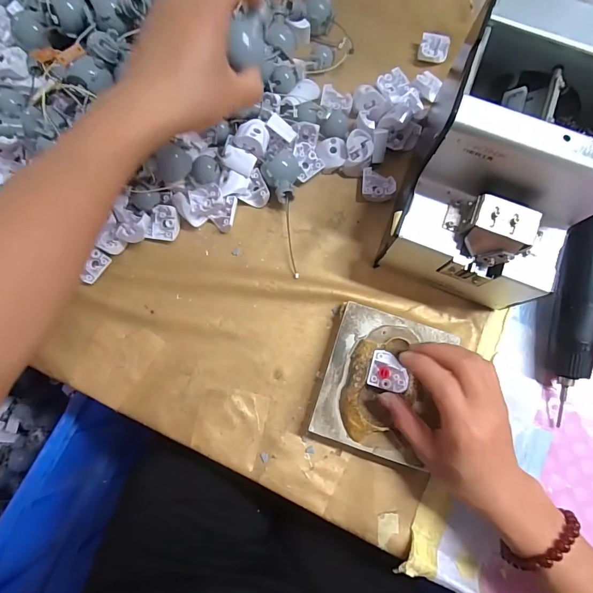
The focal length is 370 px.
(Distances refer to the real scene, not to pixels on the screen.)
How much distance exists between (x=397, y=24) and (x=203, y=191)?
32.4cm

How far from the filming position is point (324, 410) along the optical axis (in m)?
0.31

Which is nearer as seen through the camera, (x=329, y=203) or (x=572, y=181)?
(x=572, y=181)

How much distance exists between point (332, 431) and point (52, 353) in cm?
25.7

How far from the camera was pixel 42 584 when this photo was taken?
0.62 m

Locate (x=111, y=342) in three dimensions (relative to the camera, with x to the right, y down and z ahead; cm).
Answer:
(-16.9, 4.2, 34.2)

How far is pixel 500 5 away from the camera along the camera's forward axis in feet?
0.85

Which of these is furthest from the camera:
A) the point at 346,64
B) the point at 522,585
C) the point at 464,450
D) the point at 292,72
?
the point at 346,64

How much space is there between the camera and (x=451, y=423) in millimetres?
254

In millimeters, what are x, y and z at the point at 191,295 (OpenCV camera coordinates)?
(-99, -1, 353)

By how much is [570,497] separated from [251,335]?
311 millimetres

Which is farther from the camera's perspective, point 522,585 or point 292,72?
point 292,72

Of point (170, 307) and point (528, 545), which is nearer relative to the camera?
point (528, 545)

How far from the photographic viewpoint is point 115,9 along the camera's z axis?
324mm

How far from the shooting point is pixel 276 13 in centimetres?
39.7

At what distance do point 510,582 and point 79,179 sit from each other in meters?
0.42

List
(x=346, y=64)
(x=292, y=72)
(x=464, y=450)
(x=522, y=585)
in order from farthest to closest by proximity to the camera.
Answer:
(x=346, y=64) → (x=292, y=72) → (x=522, y=585) → (x=464, y=450)

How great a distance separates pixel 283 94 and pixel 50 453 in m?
0.50

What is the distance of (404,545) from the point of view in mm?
310

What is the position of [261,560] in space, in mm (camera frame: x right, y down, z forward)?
(-34, 262, 372)

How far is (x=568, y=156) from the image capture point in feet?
0.78

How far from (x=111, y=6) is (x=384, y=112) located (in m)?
0.27

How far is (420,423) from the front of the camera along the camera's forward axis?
0.28 metres
